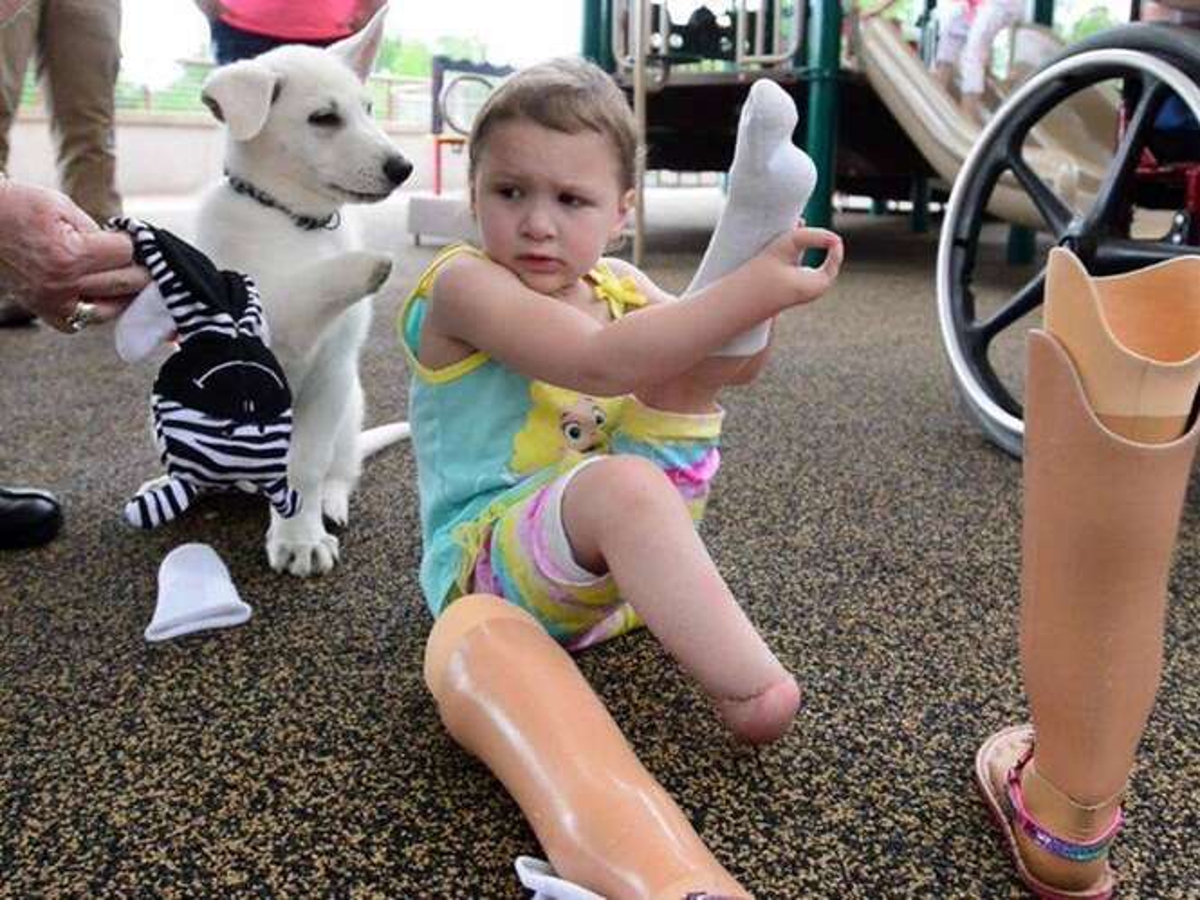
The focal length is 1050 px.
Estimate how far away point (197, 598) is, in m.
0.848
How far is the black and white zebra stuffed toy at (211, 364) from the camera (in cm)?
77.9
